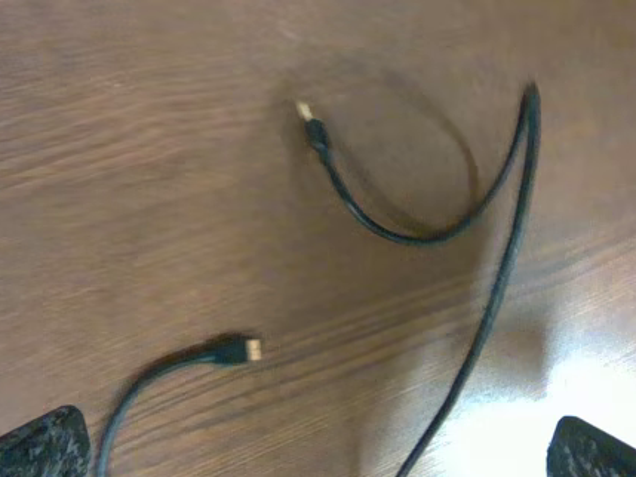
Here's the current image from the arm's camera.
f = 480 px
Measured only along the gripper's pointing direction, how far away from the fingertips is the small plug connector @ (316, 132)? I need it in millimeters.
245 millimeters

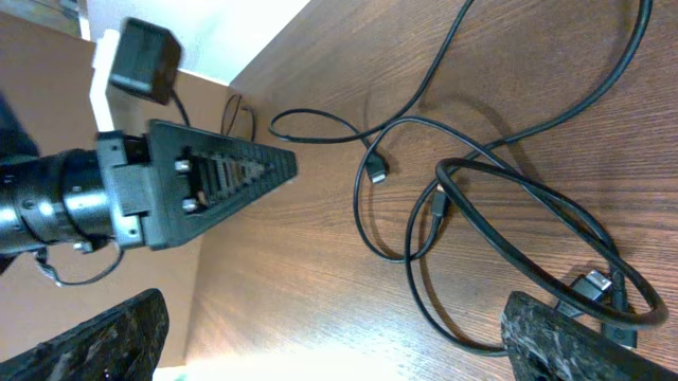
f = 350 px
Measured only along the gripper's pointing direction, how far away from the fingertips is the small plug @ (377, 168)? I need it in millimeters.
275 millimeters

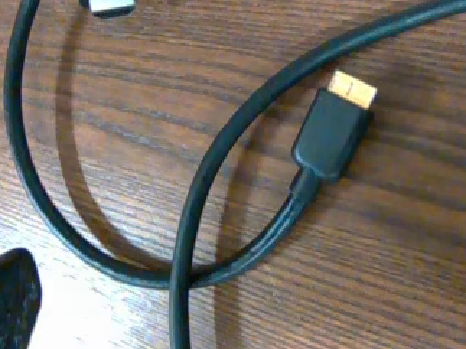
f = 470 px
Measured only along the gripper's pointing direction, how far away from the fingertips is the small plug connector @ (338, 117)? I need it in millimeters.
39 millimeters

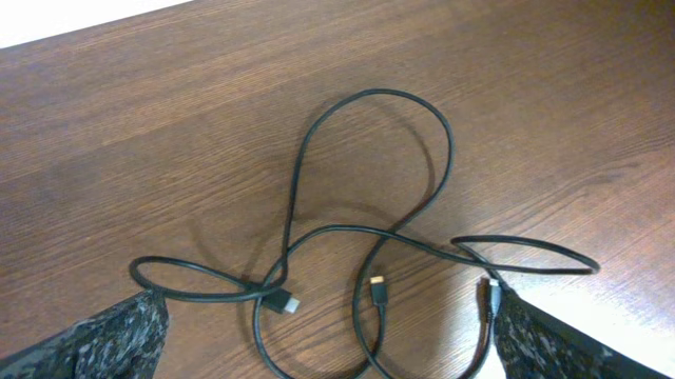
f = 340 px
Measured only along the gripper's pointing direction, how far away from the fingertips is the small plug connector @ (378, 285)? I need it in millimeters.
186 millimeters

